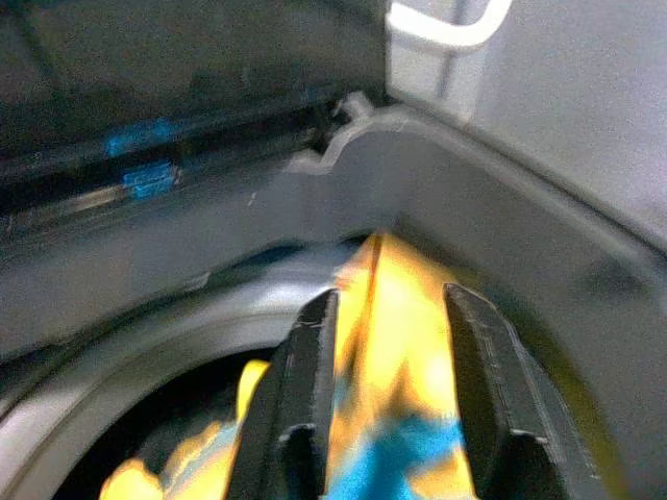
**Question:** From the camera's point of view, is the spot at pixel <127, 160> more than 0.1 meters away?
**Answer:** Yes

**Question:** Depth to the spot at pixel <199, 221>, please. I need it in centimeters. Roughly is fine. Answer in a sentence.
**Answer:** From the viewpoint of this photo, the spot at pixel <199, 221> is 27 centimeters away.

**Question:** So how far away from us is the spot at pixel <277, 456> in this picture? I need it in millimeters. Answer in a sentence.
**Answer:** From where the picture was taken, the spot at pixel <277, 456> is about 65 millimeters away.

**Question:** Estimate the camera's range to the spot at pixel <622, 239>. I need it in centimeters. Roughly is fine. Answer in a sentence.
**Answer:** The estimated depth of the spot at pixel <622, 239> from the camera is 22 centimeters.

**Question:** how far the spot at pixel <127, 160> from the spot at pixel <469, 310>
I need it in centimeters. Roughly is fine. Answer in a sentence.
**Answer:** The vector from the spot at pixel <127, 160> to the spot at pixel <469, 310> has a length of 22 centimeters.

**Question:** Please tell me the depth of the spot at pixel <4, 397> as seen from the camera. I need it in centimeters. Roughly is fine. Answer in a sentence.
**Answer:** The spot at pixel <4, 397> has a depth from the camera of 28 centimeters.

